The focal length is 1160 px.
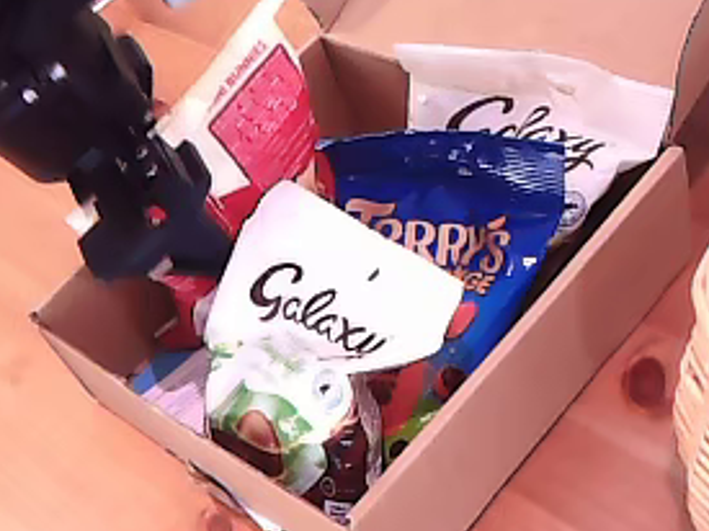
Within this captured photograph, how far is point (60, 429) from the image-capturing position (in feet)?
1.80

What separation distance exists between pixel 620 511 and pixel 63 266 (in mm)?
331

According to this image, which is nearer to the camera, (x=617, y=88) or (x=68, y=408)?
(x=617, y=88)

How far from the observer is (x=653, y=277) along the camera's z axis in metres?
0.49

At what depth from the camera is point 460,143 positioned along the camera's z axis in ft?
1.53

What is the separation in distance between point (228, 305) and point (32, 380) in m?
0.17

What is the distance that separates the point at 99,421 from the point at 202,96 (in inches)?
7.27

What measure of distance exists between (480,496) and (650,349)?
0.10 m

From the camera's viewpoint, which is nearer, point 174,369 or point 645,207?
point 645,207

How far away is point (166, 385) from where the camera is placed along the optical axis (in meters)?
0.53

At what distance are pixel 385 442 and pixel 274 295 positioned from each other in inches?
2.78

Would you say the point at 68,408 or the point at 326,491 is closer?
the point at 326,491

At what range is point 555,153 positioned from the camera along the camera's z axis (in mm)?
454

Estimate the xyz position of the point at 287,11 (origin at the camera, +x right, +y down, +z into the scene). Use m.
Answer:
(-0.041, -0.151, 0.717)

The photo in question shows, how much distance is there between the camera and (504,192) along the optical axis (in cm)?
46.1

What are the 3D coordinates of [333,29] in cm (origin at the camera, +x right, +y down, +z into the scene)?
(-1.0, -11.2, 57.1)

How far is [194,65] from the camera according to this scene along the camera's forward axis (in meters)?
0.71

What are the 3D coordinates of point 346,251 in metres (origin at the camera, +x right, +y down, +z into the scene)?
(-0.003, -0.005, 0.440)

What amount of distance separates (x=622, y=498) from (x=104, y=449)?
23.6 cm

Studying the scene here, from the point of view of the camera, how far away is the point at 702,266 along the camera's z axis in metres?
0.35

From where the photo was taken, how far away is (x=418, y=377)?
1.429 ft
